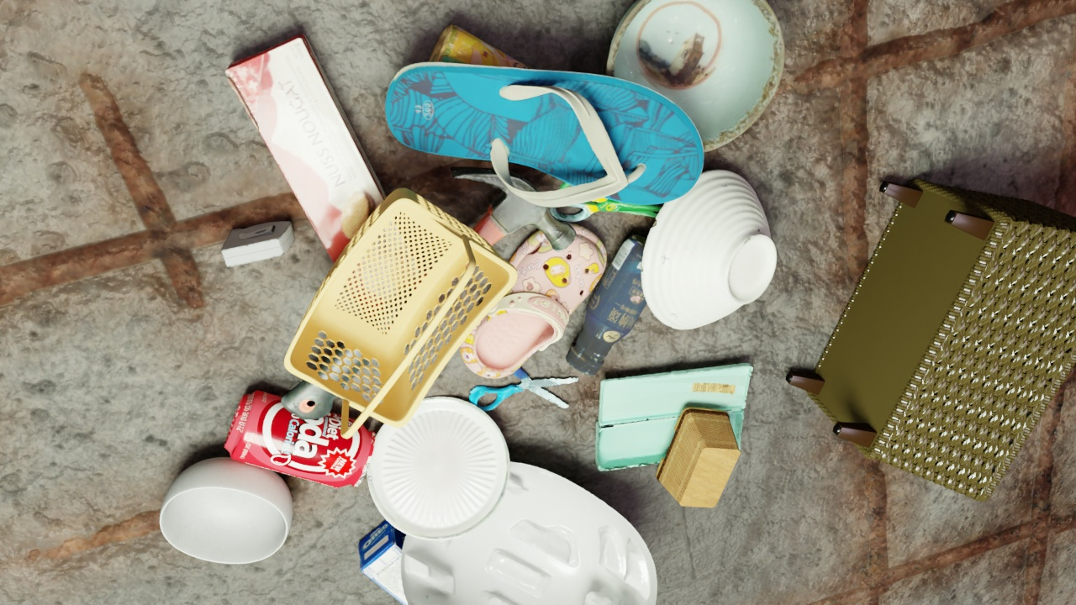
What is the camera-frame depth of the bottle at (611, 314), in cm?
84.0
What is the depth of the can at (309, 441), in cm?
82.1
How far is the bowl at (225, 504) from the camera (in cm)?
83.5
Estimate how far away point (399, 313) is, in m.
0.593
